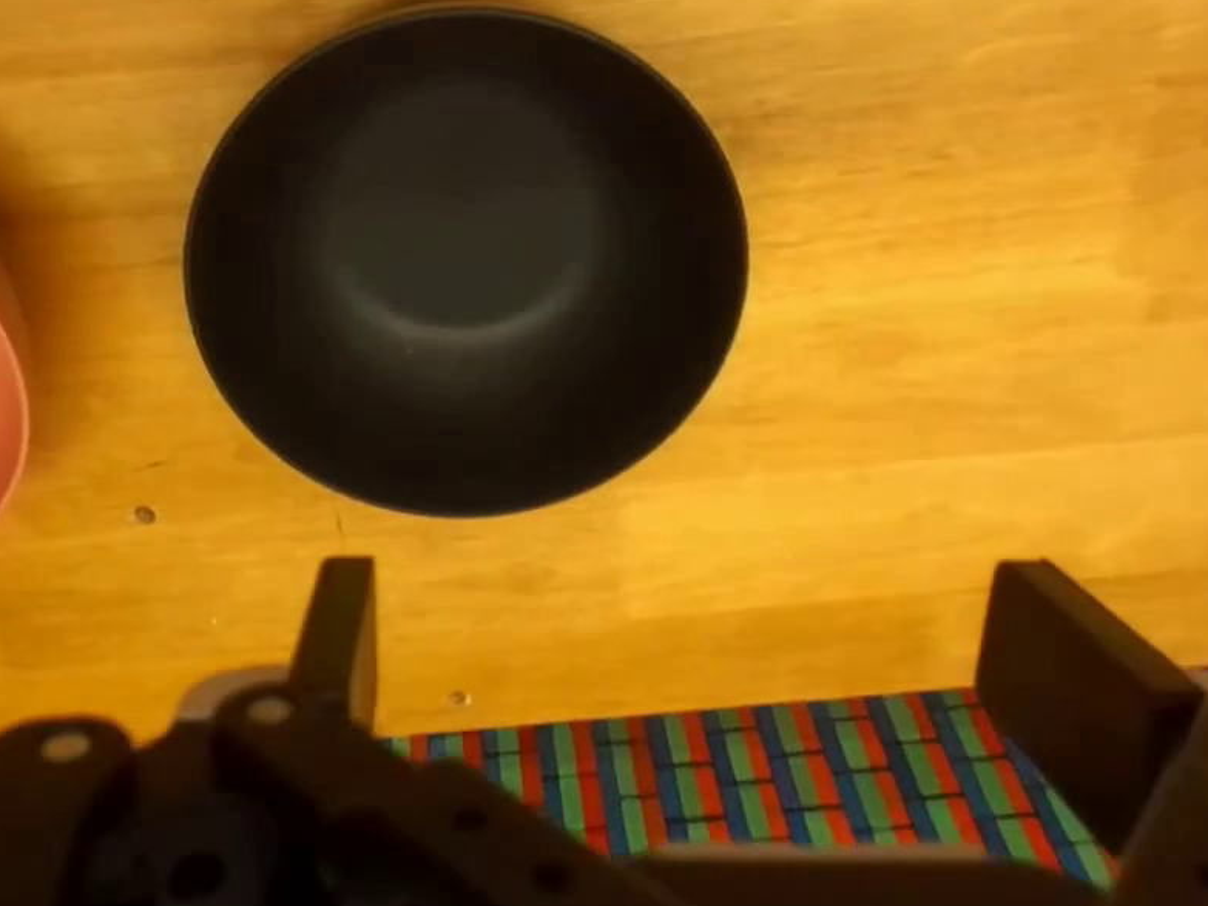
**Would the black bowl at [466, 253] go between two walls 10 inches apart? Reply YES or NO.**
YES

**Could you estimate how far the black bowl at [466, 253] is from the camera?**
Around 40.0 centimetres.

